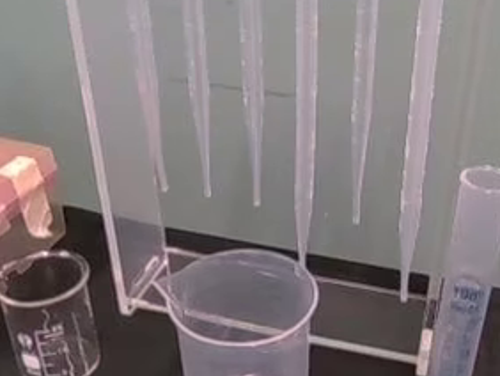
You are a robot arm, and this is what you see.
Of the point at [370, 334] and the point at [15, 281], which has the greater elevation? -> point at [15, 281]
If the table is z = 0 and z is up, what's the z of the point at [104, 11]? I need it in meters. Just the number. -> 0.146
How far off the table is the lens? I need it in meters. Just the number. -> 0.238
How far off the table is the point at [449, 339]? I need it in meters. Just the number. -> 0.069
